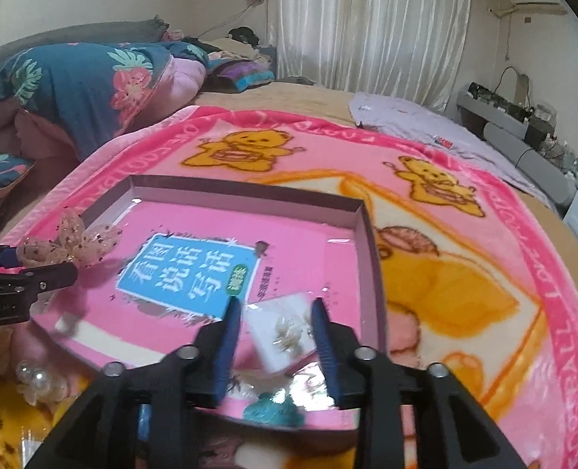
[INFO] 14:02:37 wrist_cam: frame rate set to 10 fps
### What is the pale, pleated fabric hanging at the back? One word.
Curtain

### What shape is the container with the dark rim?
It is rectangular.

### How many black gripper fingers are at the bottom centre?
Two fingers

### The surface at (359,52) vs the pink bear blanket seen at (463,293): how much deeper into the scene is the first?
The surface at (359,52) is 1.727 m farther back.

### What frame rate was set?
10 fps

